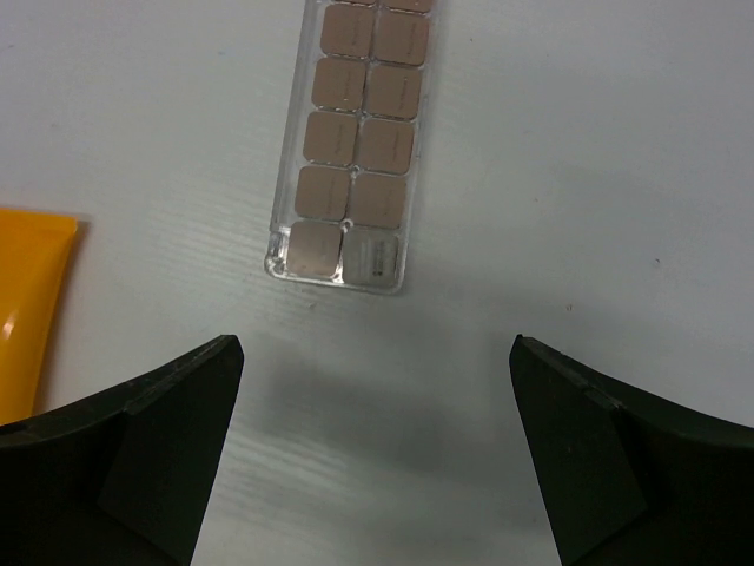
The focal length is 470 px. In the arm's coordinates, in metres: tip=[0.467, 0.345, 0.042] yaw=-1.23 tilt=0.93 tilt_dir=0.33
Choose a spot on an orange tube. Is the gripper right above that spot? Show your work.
Orange tube: at (26, 313)
Going straight down, the gripper lands at: (374, 340)
Error right in the picture ≈ -0.129 m
Error up in the picture ≈ 0.012 m
Picture right, in the arm's axes = (cos(yaw), sin(yaw)) = (cos(-1.23), sin(-1.23)) = (0.334, -0.942)
Picture up, in the arm's axes = (-sin(yaw), cos(yaw)) = (0.942, 0.334)
Move = error right × picture right + error up × picture up = -0.129 × (0.334, -0.942) + 0.012 × (0.942, 0.334) = (-0.032, 0.126) m
Goal = tip + move = (0.467, 0.345) + (-0.032, 0.126) = (0.435, 0.471) m
Length of the move = √((-0.032)² + 0.126²) = 0.130 m
Lined up (within 0.02 m)? 0.130 ≥ 0.02, so no
